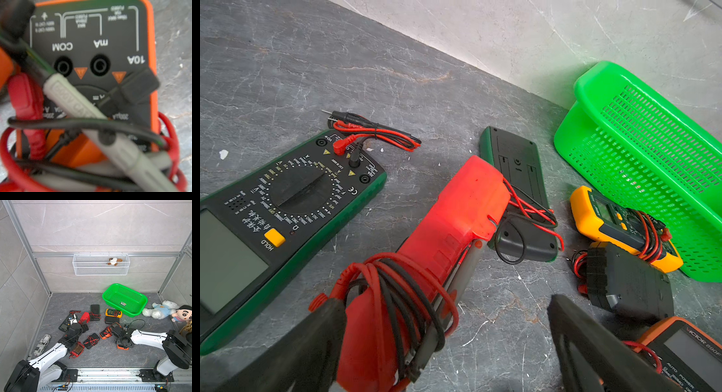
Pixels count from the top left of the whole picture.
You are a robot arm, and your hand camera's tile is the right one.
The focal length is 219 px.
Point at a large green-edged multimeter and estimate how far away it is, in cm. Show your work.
Location: (253, 231)
Edge pixels: (214, 192), (296, 274)
Apparent size = sqrt((296 - 214)^2 + (274 - 192)^2) = 116 px
True size ≈ 8.3 cm
Distance = focal length * true size / apparent size = 219 * 8.3 / 116 = 15.7 cm
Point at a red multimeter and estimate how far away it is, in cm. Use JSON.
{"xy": [460, 218], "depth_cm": 16.0}
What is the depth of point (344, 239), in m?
0.203
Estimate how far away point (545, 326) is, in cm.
22.6
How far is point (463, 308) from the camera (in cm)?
20.8
